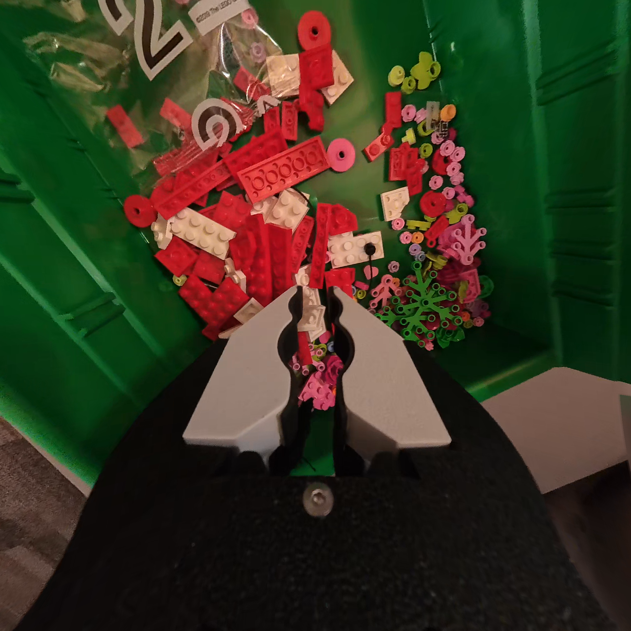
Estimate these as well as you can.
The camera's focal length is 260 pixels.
Q: I'm trying to figure out if the red plate near (285, 169) or pixel (18, 142) is closer to the camera. Which?
A: pixel (18, 142)
B: the red plate near (285, 169)
A: A
Q: Tell which is farther away: pixel (404, 430) or pixel (478, 325).
A: pixel (478, 325)
B: pixel (404, 430)
A: A
Q: Could you figure out which of pixel (238, 50) and pixel (450, 211) is farther away?
A: pixel (238, 50)
B: pixel (450, 211)
A: B
Q: Compute the norm of the vector from pixel (18, 142) to the red plate near (285, 169).
A: 103 millimeters
B: 188 millimeters
C: 56 millimeters
A: A
Q: How far does pixel (296, 459) sit from pixel (450, 211)?
A: 291 millimeters
B: 466 millimeters
C: 113 millimeters
D: 182 millimeters
A: D
